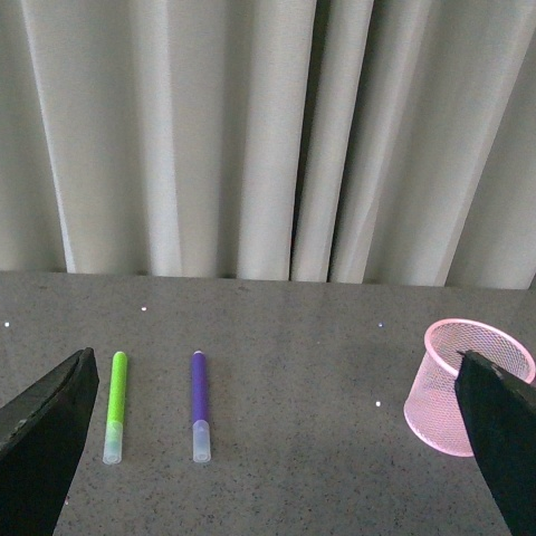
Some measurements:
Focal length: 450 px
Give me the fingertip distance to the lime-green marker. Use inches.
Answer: 14.7
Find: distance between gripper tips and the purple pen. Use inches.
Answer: 13.3
